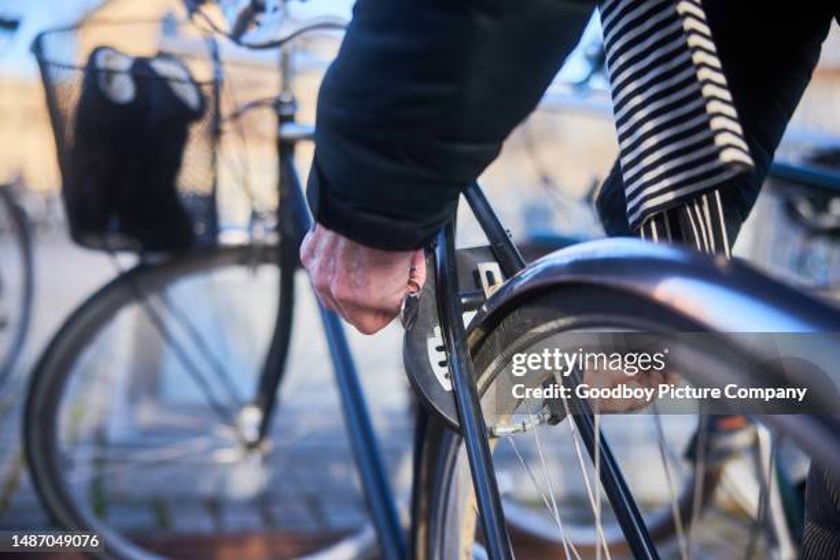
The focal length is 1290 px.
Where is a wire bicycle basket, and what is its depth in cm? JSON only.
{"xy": [133, 133], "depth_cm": 205.9}
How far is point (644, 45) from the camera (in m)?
1.412
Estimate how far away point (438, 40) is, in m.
1.270
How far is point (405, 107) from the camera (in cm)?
129.2
